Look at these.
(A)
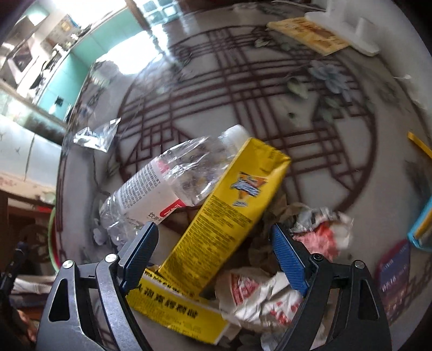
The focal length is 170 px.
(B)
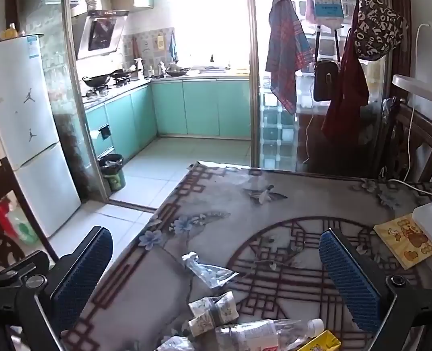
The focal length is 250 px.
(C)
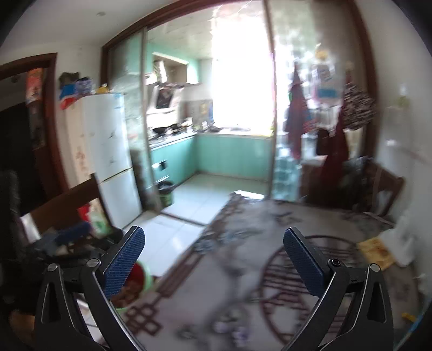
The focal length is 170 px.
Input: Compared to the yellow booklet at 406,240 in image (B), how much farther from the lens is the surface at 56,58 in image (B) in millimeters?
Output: 958 millimetres
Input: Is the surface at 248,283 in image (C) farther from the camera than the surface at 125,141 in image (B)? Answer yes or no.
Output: no
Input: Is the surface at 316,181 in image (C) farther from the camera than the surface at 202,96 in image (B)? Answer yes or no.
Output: no
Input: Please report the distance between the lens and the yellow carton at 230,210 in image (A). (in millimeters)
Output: 113 millimetres
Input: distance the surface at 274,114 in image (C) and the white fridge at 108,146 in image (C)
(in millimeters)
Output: 1502 millimetres
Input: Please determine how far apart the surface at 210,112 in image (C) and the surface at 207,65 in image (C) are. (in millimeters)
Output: 1055 millimetres
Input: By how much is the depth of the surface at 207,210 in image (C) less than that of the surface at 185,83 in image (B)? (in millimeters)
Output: 696 millimetres
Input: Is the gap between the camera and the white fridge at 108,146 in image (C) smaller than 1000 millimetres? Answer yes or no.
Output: no
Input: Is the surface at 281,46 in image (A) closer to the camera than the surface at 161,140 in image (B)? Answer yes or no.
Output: yes
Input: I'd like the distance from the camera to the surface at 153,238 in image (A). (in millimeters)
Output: 101 millimetres
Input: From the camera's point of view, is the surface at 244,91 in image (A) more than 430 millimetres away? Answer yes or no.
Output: no
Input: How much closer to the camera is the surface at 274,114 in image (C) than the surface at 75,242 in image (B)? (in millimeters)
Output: 522 millimetres
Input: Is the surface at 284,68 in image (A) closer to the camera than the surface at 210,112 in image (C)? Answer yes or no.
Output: yes
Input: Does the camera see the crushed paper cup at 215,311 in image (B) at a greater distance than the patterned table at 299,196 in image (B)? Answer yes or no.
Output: no
